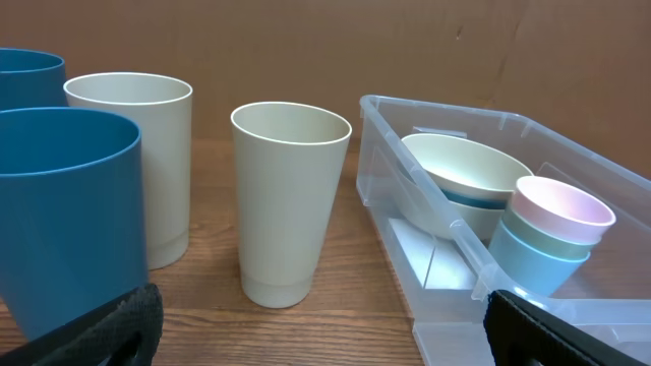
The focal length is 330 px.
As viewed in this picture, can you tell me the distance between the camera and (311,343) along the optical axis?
27.4 centimetres

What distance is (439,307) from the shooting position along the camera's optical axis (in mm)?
262

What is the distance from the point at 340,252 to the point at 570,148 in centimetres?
32.9

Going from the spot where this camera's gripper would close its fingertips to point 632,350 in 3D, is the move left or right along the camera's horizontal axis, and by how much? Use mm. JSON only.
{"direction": "right", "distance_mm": 179}

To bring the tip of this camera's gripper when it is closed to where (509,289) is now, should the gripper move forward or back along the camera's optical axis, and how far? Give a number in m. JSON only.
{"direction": "forward", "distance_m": 0.077}

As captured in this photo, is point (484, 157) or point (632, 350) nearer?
point (632, 350)

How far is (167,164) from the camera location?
27.2 cm

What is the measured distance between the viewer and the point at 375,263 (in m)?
0.372

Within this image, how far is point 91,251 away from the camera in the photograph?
185 mm

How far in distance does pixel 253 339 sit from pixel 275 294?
0.039 metres

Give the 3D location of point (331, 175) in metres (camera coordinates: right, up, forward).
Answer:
(0.003, 0.006, 0.237)

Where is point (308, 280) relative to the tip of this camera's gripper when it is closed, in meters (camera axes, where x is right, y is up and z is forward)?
(-0.015, -0.054, 0.205)

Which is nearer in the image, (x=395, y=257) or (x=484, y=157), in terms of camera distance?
(x=395, y=257)

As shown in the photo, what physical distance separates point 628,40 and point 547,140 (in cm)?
31.3

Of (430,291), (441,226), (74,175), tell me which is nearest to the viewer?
(74,175)

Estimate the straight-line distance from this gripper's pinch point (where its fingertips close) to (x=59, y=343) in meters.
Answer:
0.060

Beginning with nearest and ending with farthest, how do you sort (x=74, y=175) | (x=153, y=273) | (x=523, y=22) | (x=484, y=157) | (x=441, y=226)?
(x=74, y=175) < (x=441, y=226) < (x=153, y=273) < (x=484, y=157) < (x=523, y=22)

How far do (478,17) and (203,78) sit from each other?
0.462 meters

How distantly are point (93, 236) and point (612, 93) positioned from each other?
834mm

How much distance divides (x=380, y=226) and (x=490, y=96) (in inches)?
14.84

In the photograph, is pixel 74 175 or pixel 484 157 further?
pixel 484 157

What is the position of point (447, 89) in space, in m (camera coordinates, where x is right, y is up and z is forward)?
(0.217, 0.170, 0.594)

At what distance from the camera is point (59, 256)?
176mm

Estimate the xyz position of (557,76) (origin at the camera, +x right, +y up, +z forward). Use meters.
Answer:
(0.423, 0.197, 0.598)

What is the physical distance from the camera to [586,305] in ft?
0.594

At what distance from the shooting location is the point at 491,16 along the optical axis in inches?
21.08

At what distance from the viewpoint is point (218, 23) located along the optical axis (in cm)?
50.5
